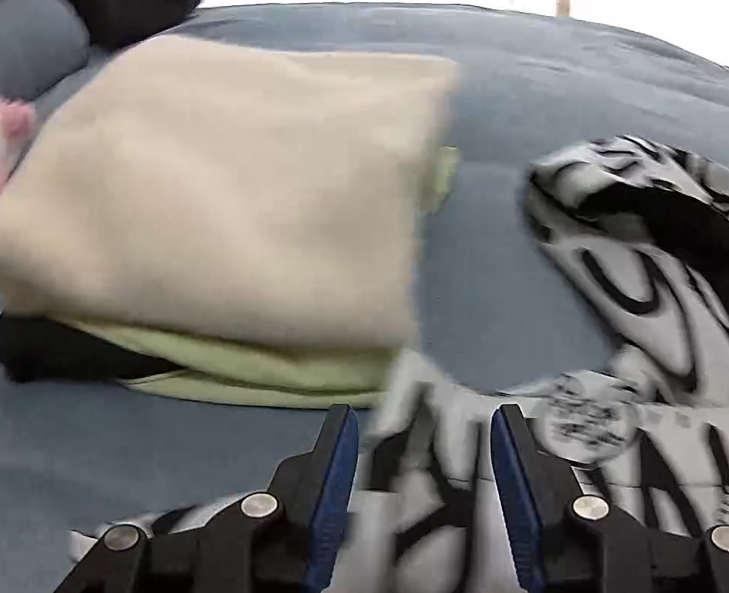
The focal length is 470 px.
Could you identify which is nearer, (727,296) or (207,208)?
(207,208)

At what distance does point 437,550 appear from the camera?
5.72 inches

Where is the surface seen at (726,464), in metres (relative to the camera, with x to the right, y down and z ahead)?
(0.166, 0.080, 0.160)

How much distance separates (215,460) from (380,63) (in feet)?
0.91

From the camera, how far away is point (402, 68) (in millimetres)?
299

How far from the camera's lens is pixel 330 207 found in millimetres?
185

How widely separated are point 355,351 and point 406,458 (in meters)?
0.06

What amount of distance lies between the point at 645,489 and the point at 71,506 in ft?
0.84

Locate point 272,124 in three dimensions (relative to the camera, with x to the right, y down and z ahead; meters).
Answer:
(-0.052, -0.094, 0.242)

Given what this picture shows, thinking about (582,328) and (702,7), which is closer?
(582,328)

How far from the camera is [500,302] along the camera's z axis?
264 millimetres

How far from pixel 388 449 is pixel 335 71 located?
0.26 metres

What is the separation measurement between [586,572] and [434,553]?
9.7cm

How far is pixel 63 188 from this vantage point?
7.73 inches

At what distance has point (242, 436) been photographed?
0.695ft

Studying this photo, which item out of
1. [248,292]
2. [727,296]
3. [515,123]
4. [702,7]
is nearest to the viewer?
[248,292]

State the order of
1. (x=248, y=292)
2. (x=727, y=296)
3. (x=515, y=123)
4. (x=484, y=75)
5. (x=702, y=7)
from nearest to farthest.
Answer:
(x=248, y=292), (x=727, y=296), (x=515, y=123), (x=484, y=75), (x=702, y=7)

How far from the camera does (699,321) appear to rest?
8.17 inches

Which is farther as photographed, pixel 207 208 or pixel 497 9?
pixel 497 9

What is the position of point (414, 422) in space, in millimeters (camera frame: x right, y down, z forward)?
(18, 48, 173)

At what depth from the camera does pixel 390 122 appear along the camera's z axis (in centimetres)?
23.9

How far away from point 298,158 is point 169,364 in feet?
0.39

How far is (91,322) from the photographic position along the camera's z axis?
0.22 metres
